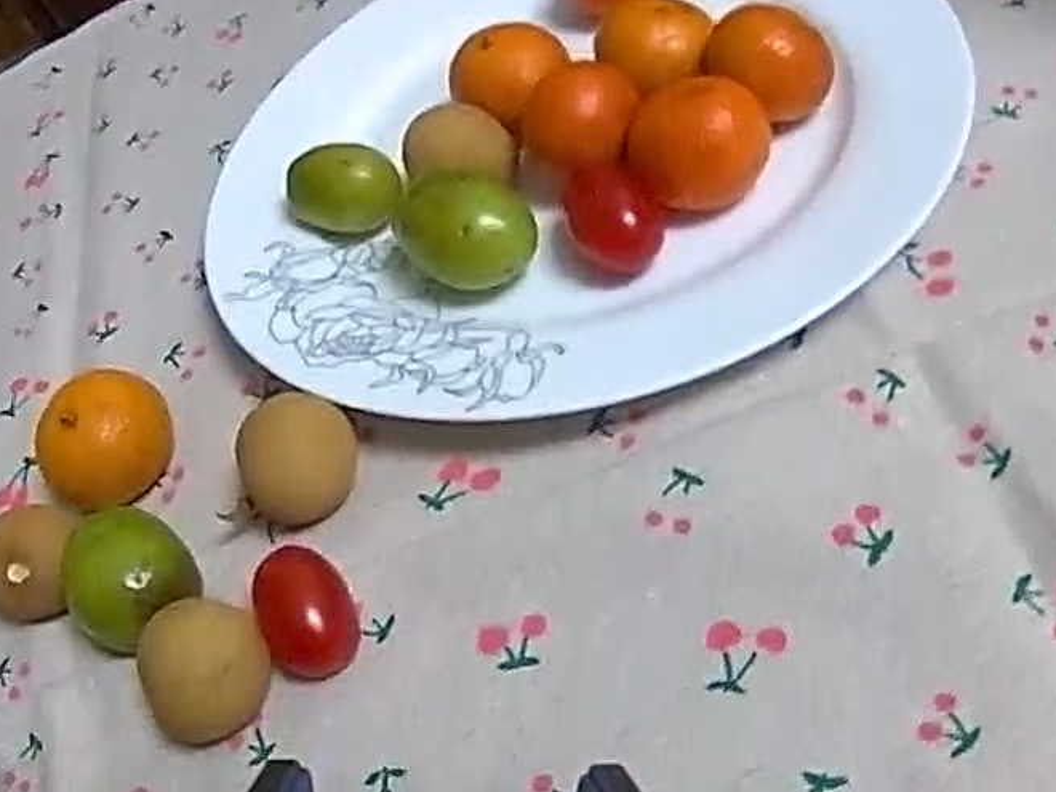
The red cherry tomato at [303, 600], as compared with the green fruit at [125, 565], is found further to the right in the image.
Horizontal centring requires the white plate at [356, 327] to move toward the right.
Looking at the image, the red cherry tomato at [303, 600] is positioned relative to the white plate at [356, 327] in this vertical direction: down.
